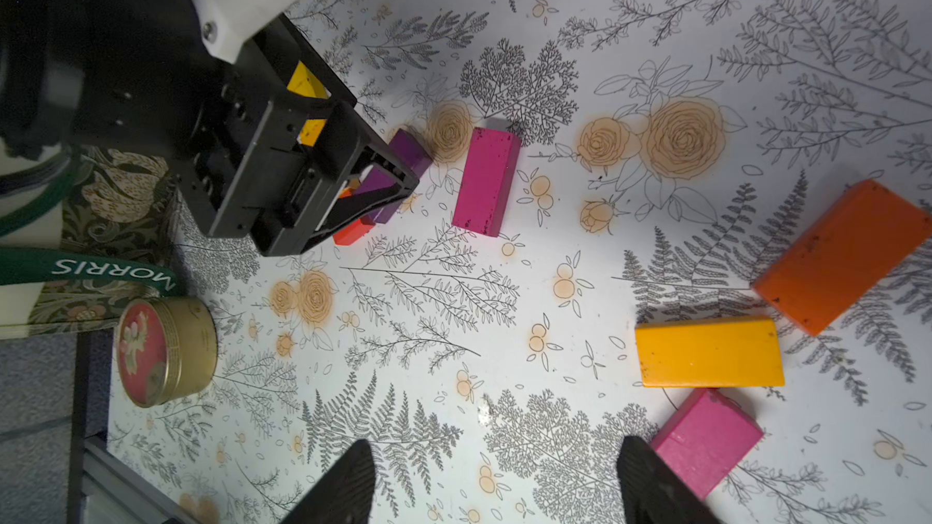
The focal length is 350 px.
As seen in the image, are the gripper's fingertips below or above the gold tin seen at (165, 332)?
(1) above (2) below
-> 2
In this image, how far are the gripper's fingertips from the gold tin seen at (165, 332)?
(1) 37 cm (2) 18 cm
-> 1
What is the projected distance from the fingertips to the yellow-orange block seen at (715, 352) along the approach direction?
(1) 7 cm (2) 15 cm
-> 1
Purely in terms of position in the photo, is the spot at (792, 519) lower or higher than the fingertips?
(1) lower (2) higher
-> 1
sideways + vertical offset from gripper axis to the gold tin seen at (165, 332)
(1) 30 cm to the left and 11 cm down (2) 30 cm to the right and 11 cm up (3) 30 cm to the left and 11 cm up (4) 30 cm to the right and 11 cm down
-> 1
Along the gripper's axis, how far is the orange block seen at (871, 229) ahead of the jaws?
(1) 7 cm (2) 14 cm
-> 1
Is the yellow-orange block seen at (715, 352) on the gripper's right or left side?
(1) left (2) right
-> 2
